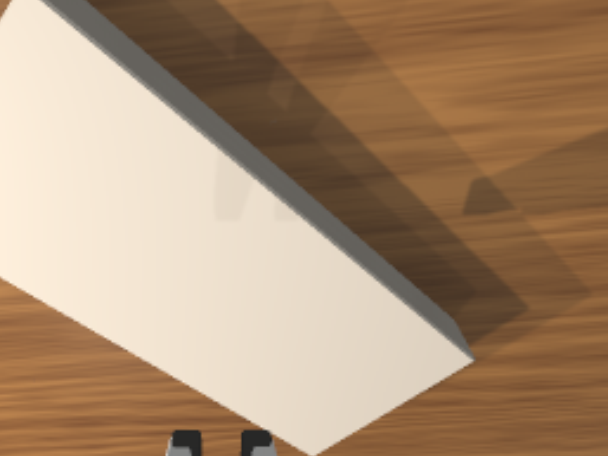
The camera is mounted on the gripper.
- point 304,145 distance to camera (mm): 164
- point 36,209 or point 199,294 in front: point 36,209
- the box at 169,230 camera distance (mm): 147
